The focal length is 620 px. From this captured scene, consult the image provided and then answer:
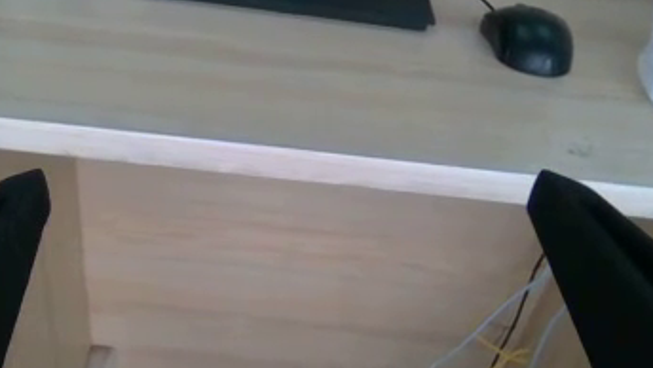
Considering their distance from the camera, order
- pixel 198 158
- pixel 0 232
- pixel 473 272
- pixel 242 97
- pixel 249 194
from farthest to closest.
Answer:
pixel 473 272 > pixel 249 194 > pixel 242 97 > pixel 198 158 > pixel 0 232

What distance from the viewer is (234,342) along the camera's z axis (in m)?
1.073

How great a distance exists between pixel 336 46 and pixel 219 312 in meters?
0.692

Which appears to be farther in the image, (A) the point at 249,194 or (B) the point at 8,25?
(A) the point at 249,194

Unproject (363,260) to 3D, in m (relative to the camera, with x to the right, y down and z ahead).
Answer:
(0.055, 0.122, 0.975)

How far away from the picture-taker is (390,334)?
1069 millimetres

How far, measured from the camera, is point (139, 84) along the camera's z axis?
0.344 m

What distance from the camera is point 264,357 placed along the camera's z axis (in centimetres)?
109.7

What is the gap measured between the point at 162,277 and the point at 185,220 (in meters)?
0.130

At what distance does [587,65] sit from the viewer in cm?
48.2

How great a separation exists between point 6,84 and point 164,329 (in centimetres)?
80.1

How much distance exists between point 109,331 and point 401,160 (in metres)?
0.890

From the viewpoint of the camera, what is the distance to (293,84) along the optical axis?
37.6 centimetres

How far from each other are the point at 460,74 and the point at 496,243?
57.5 cm

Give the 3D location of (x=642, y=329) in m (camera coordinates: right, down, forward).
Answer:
(0.047, 0.022, 0.099)

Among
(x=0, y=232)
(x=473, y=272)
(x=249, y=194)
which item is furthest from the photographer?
(x=473, y=272)

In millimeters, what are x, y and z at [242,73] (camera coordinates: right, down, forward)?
(-52, -67, 378)

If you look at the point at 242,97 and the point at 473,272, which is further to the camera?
the point at 473,272

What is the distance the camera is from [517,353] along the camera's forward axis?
1035 millimetres

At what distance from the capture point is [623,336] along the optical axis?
10.4cm

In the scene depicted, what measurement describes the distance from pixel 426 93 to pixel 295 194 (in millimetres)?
516

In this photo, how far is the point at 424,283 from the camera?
39.46 inches

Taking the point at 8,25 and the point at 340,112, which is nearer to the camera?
the point at 340,112
